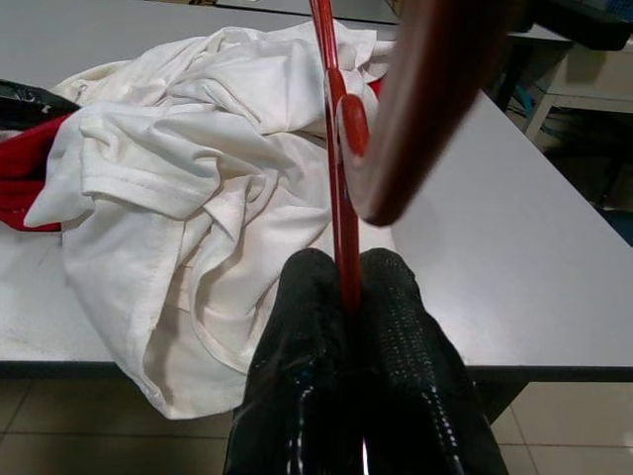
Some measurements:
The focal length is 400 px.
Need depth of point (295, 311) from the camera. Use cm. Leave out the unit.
6.6

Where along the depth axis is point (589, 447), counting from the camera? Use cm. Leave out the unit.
90.1

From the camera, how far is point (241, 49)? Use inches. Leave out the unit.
10.9

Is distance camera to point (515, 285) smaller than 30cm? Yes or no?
yes

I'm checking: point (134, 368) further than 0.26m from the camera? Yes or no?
no

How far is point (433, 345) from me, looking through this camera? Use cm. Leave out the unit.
6.1

